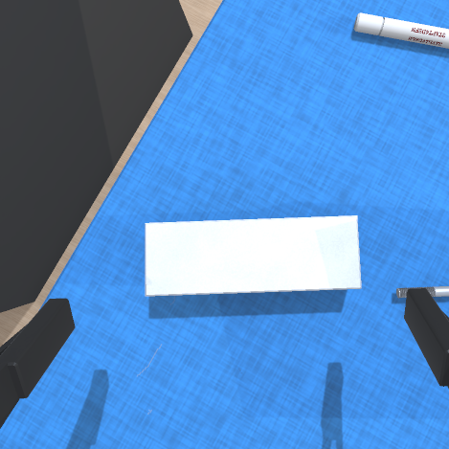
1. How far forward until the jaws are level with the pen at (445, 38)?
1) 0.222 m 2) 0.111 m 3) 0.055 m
2)
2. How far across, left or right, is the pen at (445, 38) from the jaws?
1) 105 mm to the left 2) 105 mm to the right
2)
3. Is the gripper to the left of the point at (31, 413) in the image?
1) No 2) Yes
1)
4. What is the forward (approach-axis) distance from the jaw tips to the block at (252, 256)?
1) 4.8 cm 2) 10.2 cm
1)
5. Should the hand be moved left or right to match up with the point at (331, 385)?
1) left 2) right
2)
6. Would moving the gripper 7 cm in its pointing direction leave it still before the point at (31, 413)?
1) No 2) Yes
1)
